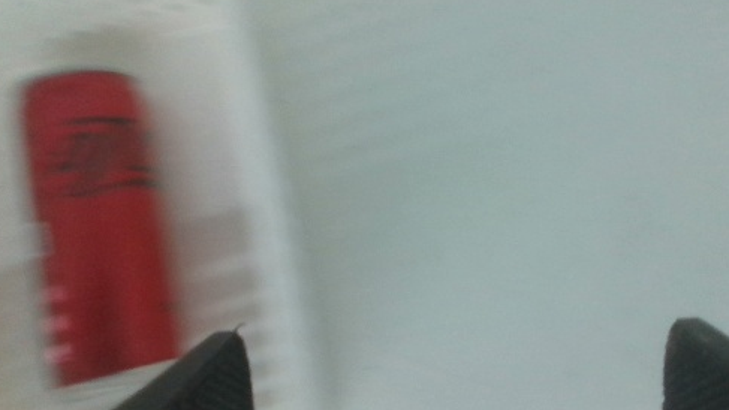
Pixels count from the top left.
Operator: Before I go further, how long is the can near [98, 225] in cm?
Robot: Roughly 14.2 centimeters
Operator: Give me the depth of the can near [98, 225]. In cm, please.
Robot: Roughly 31.1 centimeters
